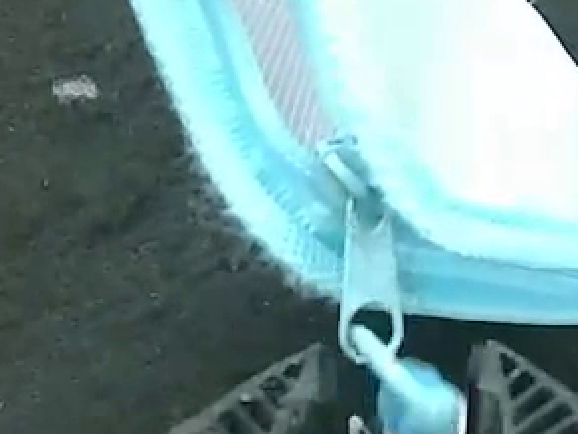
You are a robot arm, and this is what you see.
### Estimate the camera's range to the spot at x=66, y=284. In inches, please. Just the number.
9.8

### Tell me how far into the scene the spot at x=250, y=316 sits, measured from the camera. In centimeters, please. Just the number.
24.4

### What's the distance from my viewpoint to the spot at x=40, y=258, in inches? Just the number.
10.0

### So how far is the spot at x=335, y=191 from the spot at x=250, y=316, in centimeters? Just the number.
10.2

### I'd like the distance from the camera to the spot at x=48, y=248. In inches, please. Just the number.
10.0

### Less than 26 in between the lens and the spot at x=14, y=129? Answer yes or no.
Yes

